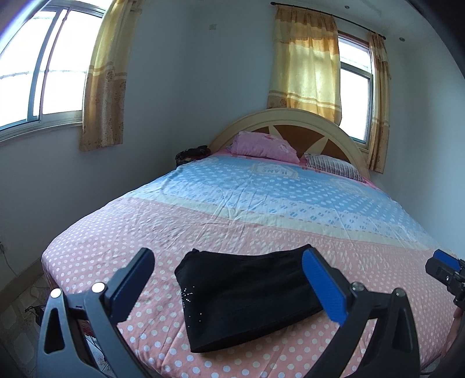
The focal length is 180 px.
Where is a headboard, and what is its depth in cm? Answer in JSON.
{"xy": [291, 122], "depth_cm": 169.7}
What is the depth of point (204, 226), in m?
0.47
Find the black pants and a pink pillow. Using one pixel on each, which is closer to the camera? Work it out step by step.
Black pants: pixel (244, 299), depth ≈ 24.1 cm
Pink pillow: pixel (264, 145), depth ≈ 146.6 cm
Compare the depths: 24.1 < 146.6
Closer to the camera: black pants
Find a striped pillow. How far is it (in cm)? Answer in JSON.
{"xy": [334, 167], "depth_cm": 143.2}
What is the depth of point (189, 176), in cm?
87.2
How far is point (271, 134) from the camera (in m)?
1.80
